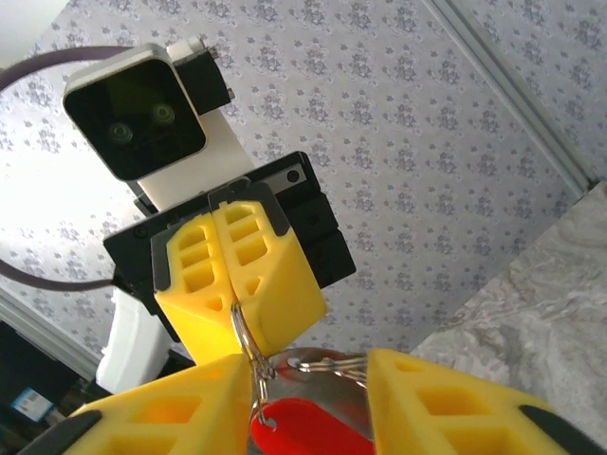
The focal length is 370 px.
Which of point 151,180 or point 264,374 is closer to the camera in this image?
point 264,374

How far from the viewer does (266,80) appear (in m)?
0.700

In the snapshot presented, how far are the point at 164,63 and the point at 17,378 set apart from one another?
0.991 m

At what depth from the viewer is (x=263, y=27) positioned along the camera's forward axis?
67.9 centimetres

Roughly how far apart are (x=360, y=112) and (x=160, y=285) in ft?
2.189

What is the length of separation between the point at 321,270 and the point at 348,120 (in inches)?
23.30

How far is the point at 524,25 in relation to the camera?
23.00 inches

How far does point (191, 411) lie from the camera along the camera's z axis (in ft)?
0.237

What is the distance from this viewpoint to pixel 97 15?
65.5 centimetres

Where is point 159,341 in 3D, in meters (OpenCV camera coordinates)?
(-0.134, 0.105, 0.340)

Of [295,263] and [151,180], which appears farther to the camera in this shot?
[151,180]

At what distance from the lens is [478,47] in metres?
0.684

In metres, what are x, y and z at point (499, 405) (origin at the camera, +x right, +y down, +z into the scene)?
(0.034, 0.031, 0.063)

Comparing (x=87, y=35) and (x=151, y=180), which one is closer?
(x=151, y=180)

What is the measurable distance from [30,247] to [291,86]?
2.026 feet

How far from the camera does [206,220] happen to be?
0.145m

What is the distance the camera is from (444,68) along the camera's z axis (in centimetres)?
71.1
